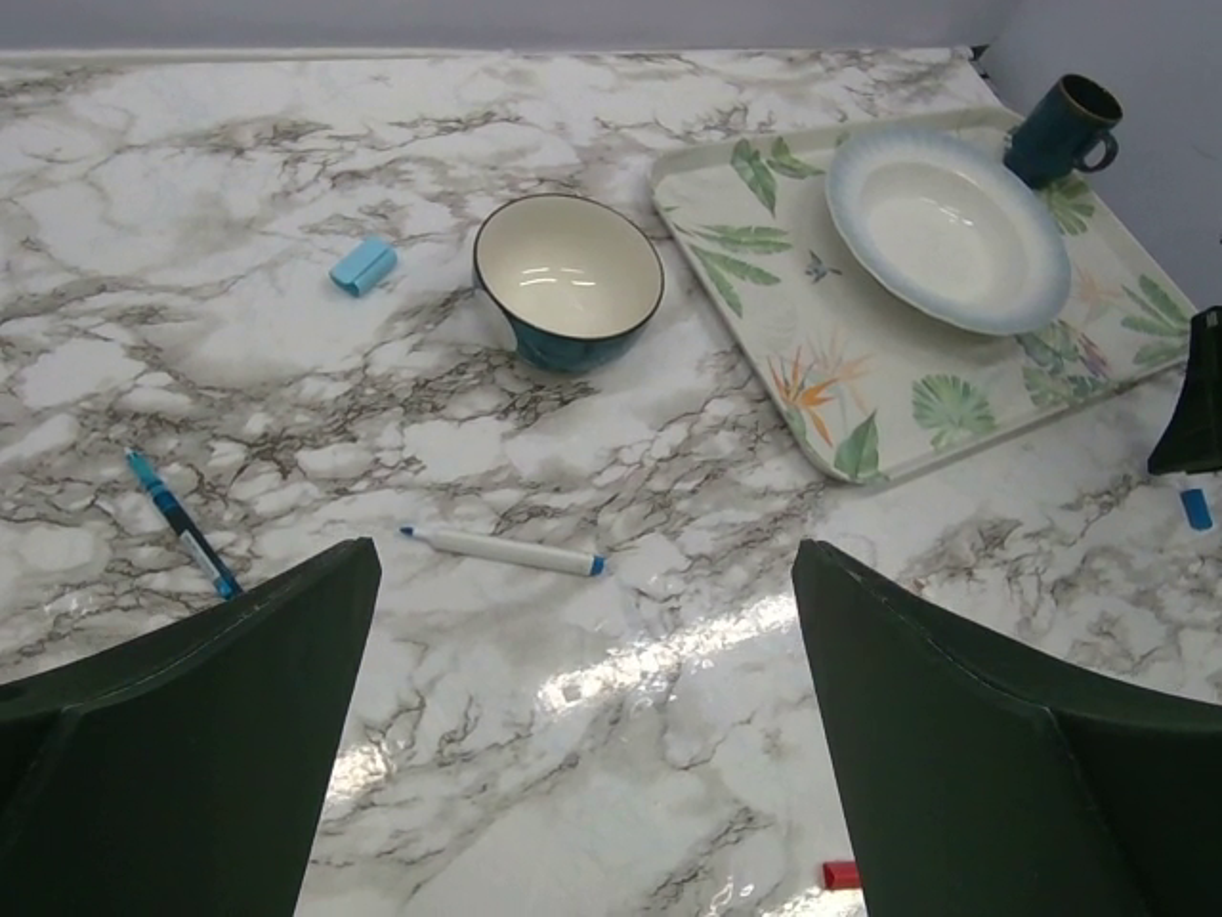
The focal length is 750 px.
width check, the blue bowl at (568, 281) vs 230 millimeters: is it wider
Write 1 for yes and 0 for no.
0

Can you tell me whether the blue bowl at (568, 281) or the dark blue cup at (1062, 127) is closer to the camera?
The blue bowl

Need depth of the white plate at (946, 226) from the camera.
About 615 millimeters

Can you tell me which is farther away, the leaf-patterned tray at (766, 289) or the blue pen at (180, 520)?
The leaf-patterned tray

